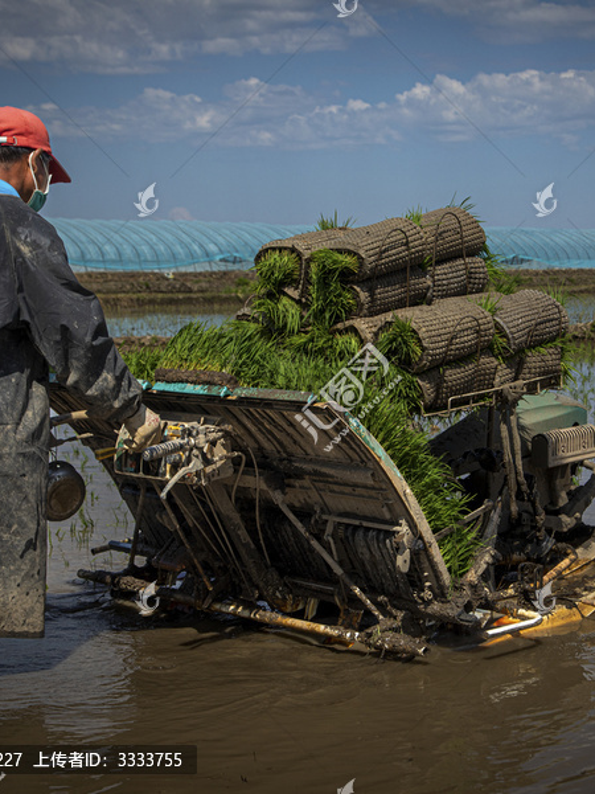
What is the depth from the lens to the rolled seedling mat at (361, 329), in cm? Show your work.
Edges: (330, 329), (391, 318)
Physical size parallel to the image plane ≈ 28.5 cm
Size in pixels = sqrt((391 - 330)^2 + (329 - 318)^2) = 62 px
Focal length ≈ 950 px
Depth = focal length * physical size / size in pixels = 950 * 28.5 / 62 = 436.7 cm
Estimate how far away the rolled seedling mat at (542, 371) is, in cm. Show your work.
Edges: (539, 346), (539, 390)
Physical size parallel to the image plane ≈ 22.5 cm
Size in pixels = 390 - 346 = 44 px
Depth = focal length * physical size / size in pixels = 950 * 22.5 / 44 = 485.8 cm
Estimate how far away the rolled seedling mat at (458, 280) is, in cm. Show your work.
Edges: (430, 281), (487, 272)
Physical size parallel to the image plane ≈ 29.6 cm
Size in pixels = sqrt((487 - 430)^2 + (281 - 272)^2) = 58 px
Depth = focal length * physical size / size in pixels = 950 * 29.6 / 58 = 484.8 cm
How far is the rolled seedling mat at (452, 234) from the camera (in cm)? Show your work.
Edges: (424, 249), (485, 237)
Physical size parallel to the image plane ≈ 31.5 cm
Size in pixels = sqrt((485 - 424)^2 + (249 - 237)^2) = 62 px
Depth = focal length * physical size / size in pixels = 950 * 31.5 / 62 = 482.7 cm
